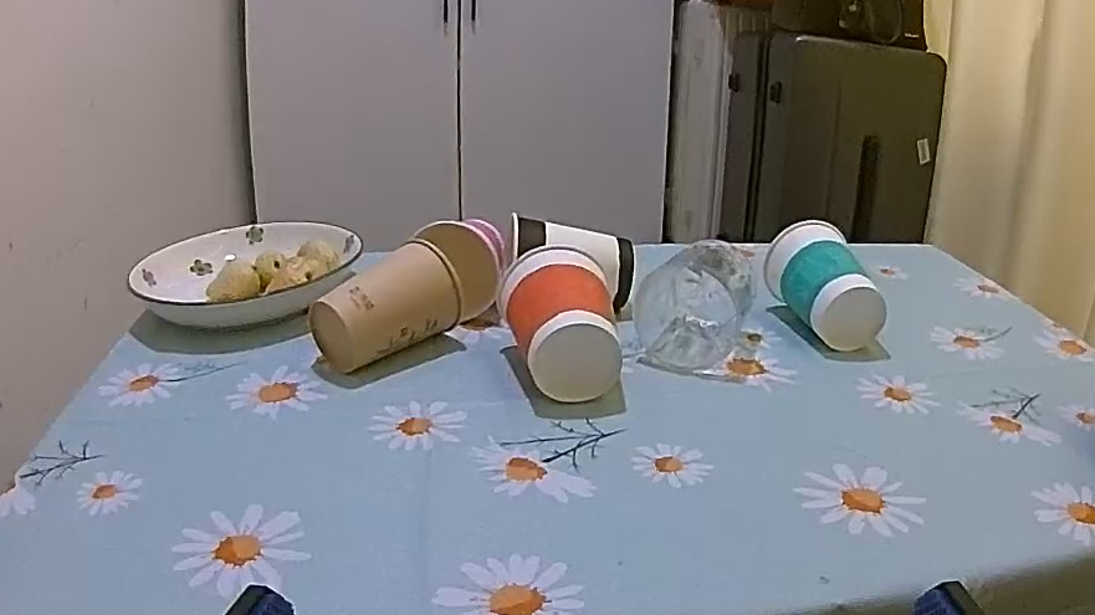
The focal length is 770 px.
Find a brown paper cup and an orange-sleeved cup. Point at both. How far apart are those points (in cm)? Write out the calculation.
Brown paper cup: at (407, 297), depth: about 48.7 cm
Orange-sleeved cup: at (552, 292), depth: about 46.8 cm
Difference across the image: about 9.7 cm
Depth difference = 48.7 - 46.8 = 1.9 cm
Total distance = sqrt(difference across the image^2 + depth difference^2) = sqrt(9.7^2 + 1.9^2) = 9.9 cm
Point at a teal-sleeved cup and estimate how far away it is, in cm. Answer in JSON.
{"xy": [814, 275], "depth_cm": 54.6}
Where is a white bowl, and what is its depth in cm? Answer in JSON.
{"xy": [185, 275], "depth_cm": 61.4}
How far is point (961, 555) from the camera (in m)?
0.34
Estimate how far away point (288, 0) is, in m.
1.51
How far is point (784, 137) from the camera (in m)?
1.38
